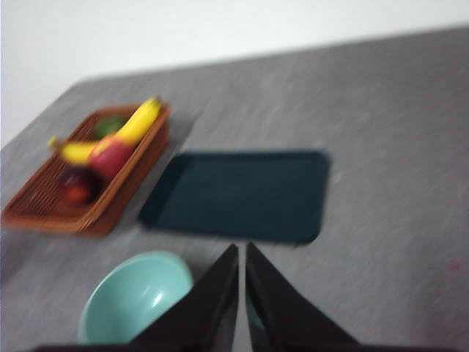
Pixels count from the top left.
Input: how far ahead along the gripper direction is the teal bowl at <135, 298>
Output: ~20.5 centimetres
Input: Tell me if the teal bowl at <135, 298> is further right than the fingers.
Output: no
Input: What is the remaining forward travel for the fingers to reach the dark tray at <242, 194>?
Output: ~32.3 centimetres
Input: In camera terms, does the TCP go up or down to point at the teal bowl at <135, 298>?
Output: down
